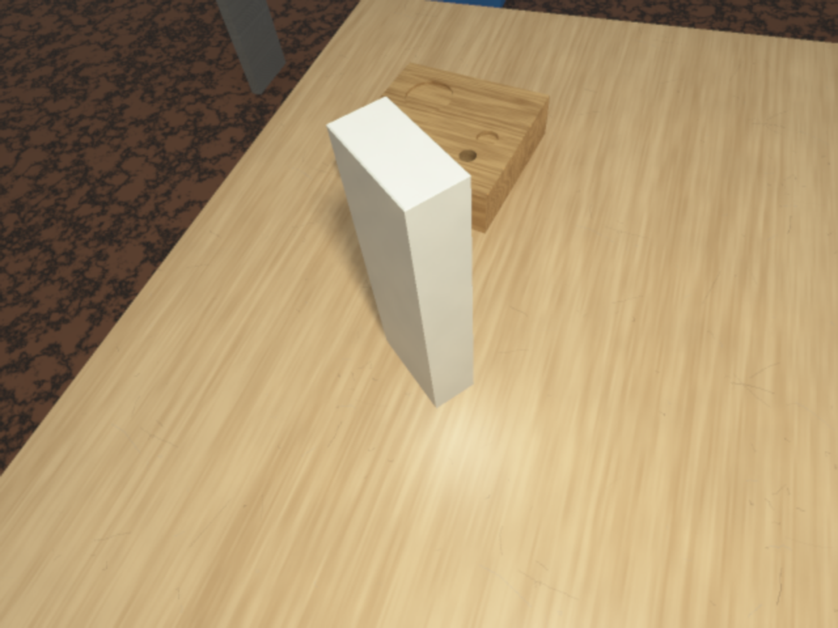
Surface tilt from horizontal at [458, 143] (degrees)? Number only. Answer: 1
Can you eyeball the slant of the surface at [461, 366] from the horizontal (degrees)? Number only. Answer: 90
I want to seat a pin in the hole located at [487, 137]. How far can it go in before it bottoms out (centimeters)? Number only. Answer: 0.5
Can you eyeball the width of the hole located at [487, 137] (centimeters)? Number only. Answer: 2.0
